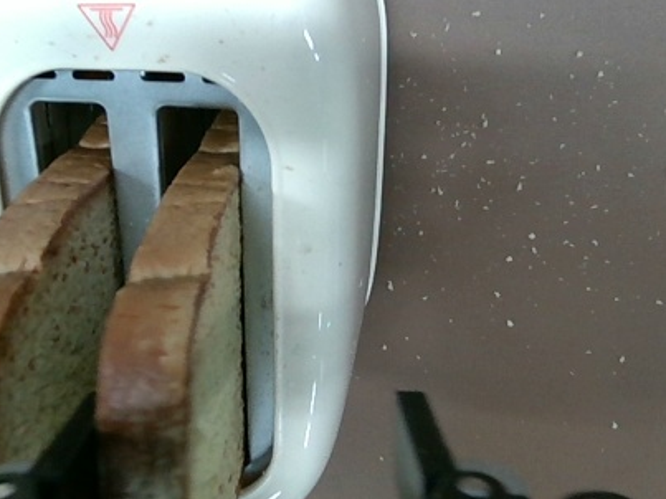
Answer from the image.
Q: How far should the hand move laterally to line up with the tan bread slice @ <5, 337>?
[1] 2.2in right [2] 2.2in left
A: [2]
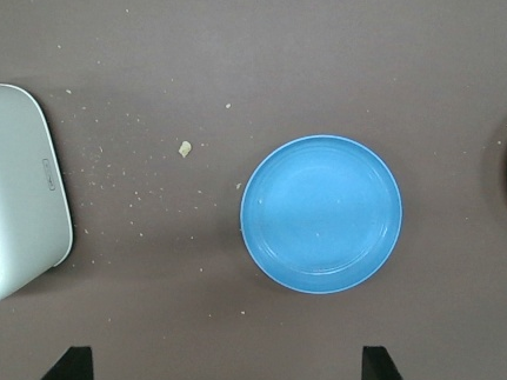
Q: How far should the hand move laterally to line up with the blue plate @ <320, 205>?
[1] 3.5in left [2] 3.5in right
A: [2]
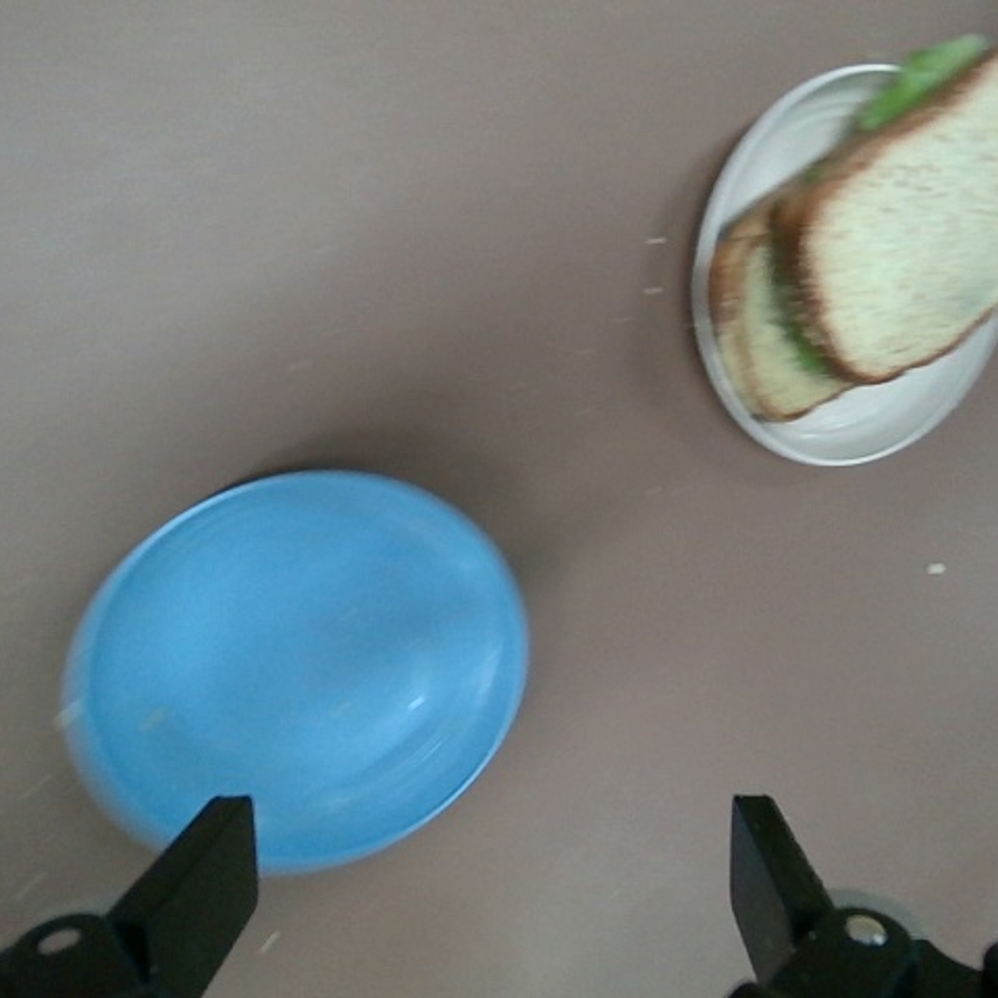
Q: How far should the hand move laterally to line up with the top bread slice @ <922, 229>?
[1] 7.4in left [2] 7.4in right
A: [2]
